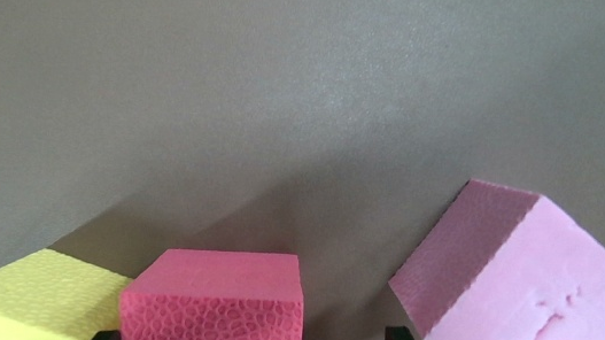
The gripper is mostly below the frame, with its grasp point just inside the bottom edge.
Depth reading at the pink block at <210, 318> in centimeters?
13.9 cm
You're looking through the wrist camera. How would you move to aim straight at the pink block at <210, 318> in centimeters?
left by 1.2 cm; up by 1.7 cm
